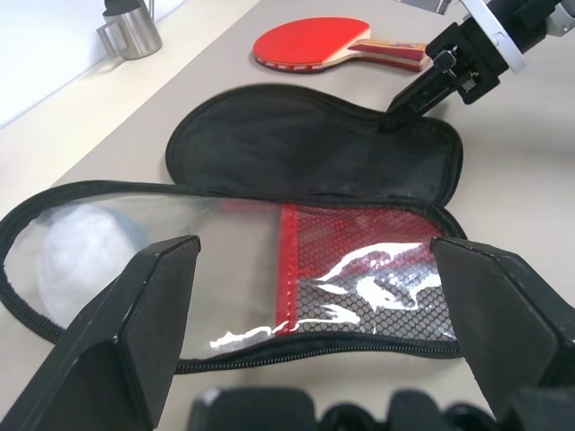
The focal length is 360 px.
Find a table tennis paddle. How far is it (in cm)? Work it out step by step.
Pixel: (306, 45)
Endpoints: (253, 45), (421, 43)
Size in pixels = sqrt((421 - 253)**2 + (45 - 43)**2) = 168 px
Real size ~ 22.2 cm
Depth = focal length * real size / size in pixels = 360 * 22.2 / 168 = 47.6 cm
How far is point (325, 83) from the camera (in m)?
0.409
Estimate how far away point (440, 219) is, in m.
0.239
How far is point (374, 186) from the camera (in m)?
0.279
